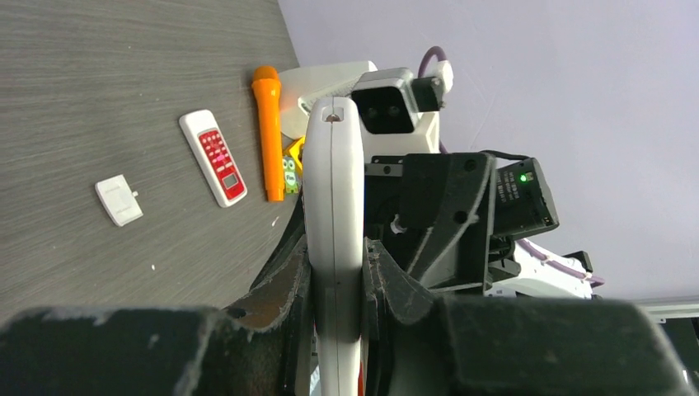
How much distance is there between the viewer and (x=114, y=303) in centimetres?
34.7

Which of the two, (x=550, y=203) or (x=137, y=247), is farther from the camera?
(x=137, y=247)

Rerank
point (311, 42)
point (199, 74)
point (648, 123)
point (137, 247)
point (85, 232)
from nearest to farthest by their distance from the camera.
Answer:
point (85, 232)
point (137, 247)
point (199, 74)
point (648, 123)
point (311, 42)

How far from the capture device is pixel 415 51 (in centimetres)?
75.4

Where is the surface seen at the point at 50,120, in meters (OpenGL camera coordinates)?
(-0.280, 0.073, -0.330)

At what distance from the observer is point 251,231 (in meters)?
0.549

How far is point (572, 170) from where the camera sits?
2.385 feet

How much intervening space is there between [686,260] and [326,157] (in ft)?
3.051

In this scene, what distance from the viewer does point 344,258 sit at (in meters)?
0.108

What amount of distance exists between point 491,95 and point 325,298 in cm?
73.1

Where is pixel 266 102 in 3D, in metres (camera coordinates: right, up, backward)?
(-0.141, 0.163, -0.603)

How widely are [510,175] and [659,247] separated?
68.2cm

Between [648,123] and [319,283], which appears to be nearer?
[319,283]

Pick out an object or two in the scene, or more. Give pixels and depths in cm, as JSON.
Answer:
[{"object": "table", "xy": [124, 67], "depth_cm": 41.0}, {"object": "small white square cover", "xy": [119, 200], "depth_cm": 37.1}, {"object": "remote control", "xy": [334, 190], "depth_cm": 9.8}]

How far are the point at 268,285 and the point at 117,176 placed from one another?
0.365 meters

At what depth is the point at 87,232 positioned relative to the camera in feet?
1.111

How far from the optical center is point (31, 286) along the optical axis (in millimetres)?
292

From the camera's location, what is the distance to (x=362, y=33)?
77.8 cm
